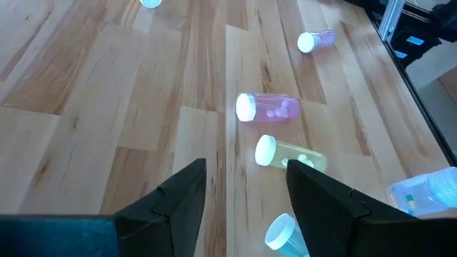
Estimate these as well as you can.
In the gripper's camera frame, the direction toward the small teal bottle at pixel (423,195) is down.
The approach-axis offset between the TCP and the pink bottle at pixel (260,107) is four inches.
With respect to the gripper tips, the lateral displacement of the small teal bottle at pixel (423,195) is seven inches to the right.
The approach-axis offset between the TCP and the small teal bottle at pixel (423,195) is three inches.
